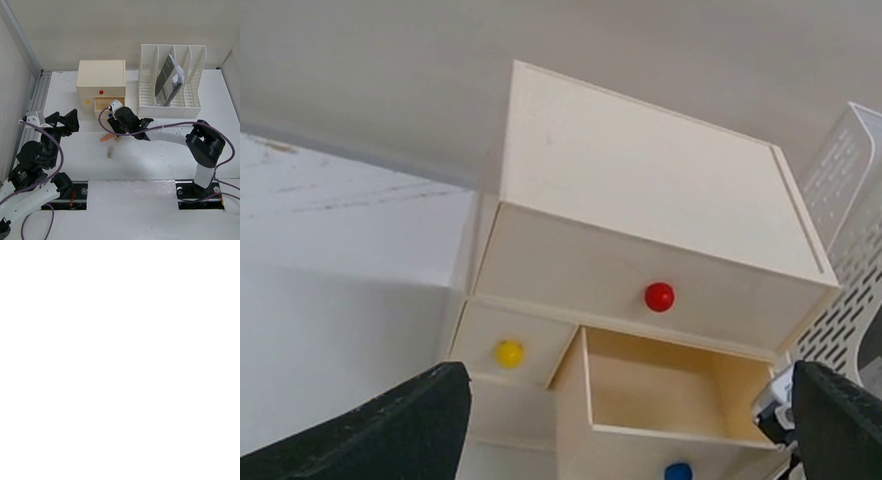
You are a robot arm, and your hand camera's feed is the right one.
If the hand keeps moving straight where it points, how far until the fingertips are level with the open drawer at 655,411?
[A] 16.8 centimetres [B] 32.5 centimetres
[A] 16.8 centimetres
